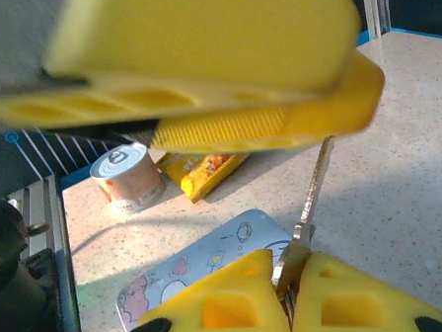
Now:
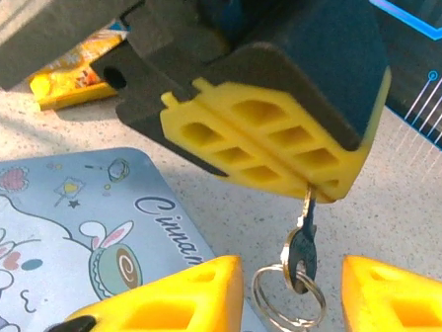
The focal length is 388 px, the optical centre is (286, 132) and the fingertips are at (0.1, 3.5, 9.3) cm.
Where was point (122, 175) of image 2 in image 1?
[248, 234]
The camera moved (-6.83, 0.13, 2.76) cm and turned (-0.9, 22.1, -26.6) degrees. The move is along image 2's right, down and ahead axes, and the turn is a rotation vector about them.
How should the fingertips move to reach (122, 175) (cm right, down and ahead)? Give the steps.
Same point in image 1: (248, 234)
Lens distortion: small
Corrected for the turn = (248, 234) rotated by (0.9, -22.1, 26.6) degrees = (39, 173)
Shift in x = 39 - 122 = -83 px
Pixels from centre = 39 - 286 = -247 px
Depth = (focal length × move right - pixels from centre × move ahead) / shift = (388 × (-6.83) - (-247) × 2.76) / (-83) = (-2650.04 - (-681.72)) / (-83) = -1968.32 / (-83) = 23.7 cm
Right of the camera = (x - centre x) × depth / focal length = (122 - 286) × 23.7 / 388 = -10.0 cm
Down from the camera = (y - centre y) × depth / focal length = (175 - 132) × 23.7 / 388 = 2.6 cm
Offset = (right, down, depth) - fingertips = (-10.0, 2.6, 23.7) - (0.1, 3.5, 9.3) = (-10.1, -0.9, 14.4) cm
Would the fingertips close on that exact spot? no
